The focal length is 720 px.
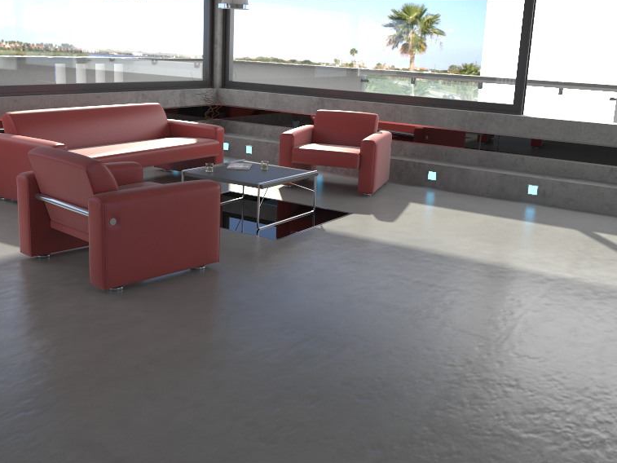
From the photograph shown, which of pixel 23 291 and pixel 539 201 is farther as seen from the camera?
pixel 539 201

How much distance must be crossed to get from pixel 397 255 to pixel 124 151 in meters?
3.20

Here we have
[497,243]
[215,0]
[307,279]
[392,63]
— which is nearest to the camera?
[307,279]

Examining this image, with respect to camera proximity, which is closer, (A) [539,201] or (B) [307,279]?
(B) [307,279]

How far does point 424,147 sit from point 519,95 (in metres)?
1.37

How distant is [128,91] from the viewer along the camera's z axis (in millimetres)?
9680

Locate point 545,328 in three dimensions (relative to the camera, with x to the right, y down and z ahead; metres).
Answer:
(1.52, 0.62, 4.66)

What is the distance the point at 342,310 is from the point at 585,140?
5.01 m

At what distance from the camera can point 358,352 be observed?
4.15m

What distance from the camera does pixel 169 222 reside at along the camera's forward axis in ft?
16.7

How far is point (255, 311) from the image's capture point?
469 cm

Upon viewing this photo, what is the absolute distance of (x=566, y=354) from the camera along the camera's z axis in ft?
14.0

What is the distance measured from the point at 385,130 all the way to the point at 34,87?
14.7 feet

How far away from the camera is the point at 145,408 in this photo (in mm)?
3414

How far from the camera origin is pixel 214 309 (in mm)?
4696

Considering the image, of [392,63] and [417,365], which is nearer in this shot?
[417,365]

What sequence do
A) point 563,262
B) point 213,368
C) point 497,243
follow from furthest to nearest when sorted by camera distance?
point 497,243, point 563,262, point 213,368

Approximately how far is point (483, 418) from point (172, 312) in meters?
2.07

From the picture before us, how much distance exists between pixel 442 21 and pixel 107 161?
4707mm

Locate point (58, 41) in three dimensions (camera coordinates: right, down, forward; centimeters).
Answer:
(-304, -231, 870)

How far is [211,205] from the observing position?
5358 mm

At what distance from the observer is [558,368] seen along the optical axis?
4.08 meters

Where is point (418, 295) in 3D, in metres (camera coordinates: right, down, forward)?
(0.78, 0.45, 5.15)
